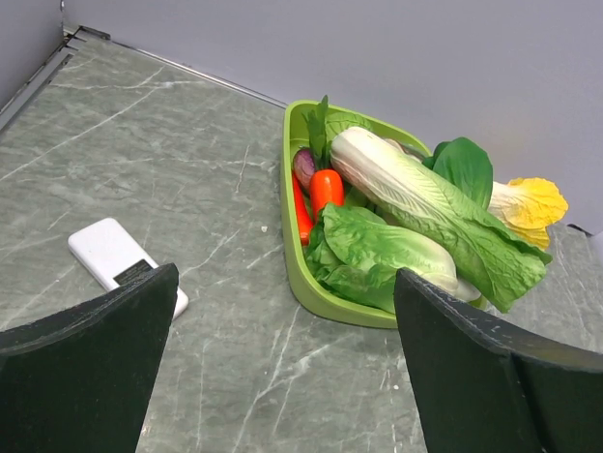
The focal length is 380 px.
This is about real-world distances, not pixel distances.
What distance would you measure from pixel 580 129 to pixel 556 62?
16.4 cm

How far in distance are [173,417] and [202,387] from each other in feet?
0.120

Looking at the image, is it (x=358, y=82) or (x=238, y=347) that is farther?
(x=358, y=82)

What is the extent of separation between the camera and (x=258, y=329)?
42.5cm

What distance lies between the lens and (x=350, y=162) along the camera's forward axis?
487 mm

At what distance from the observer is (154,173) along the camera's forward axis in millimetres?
492

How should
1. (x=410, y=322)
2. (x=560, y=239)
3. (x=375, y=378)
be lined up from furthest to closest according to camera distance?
(x=560, y=239), (x=375, y=378), (x=410, y=322)

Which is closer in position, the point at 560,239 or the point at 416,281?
the point at 416,281

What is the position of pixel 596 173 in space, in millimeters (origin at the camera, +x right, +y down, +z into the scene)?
(612, -109, 779)

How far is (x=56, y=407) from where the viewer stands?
0.248ft

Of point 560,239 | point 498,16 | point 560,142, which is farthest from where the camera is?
point 560,239

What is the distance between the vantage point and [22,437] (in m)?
0.068

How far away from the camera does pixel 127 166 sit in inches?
18.92

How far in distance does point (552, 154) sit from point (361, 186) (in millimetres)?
506

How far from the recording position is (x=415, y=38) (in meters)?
0.598

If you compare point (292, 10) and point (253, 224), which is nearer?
point (253, 224)

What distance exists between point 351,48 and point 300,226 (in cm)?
33.3

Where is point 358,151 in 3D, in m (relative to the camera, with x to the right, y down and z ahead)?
(0.073, -0.095, 0.481)

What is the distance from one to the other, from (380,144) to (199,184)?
0.244m

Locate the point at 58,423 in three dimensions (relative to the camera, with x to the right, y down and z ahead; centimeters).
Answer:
(-5.0, 4.0, 7.6)

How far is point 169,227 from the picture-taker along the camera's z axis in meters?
0.454

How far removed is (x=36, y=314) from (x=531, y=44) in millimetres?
749

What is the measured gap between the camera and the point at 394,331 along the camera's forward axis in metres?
0.500
